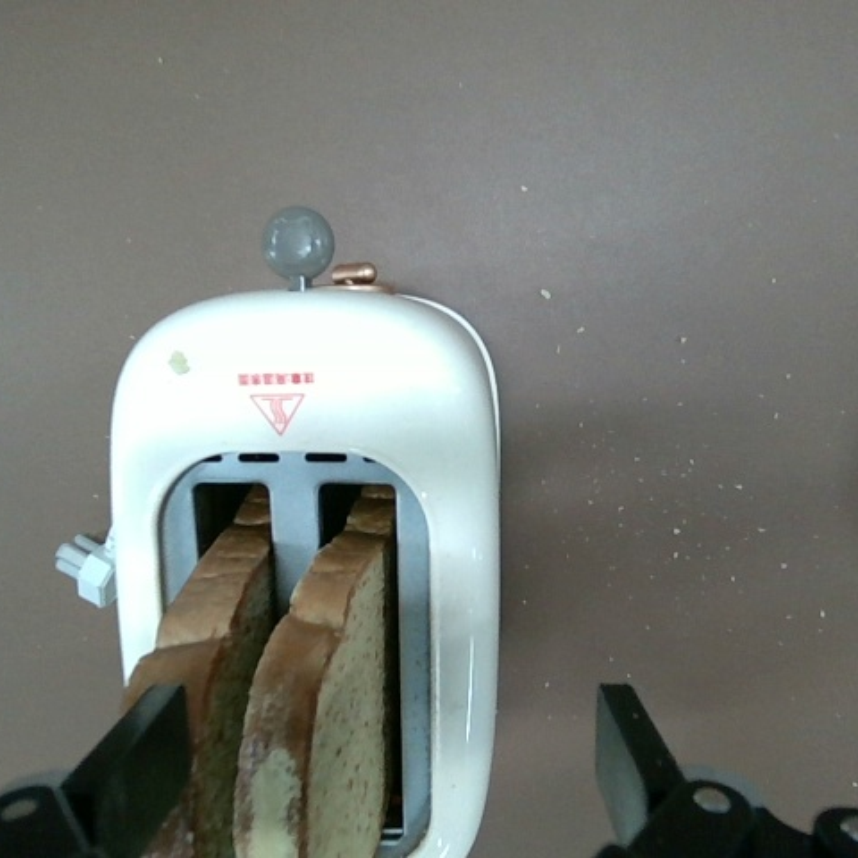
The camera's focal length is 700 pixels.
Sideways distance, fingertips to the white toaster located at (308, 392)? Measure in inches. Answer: Left by 1.2in.
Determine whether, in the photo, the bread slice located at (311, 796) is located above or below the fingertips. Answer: Below.
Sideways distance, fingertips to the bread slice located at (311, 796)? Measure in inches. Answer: Left by 0.8in.
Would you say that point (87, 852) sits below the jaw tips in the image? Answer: Yes.
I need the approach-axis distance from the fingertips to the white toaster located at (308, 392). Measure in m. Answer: 0.056m.
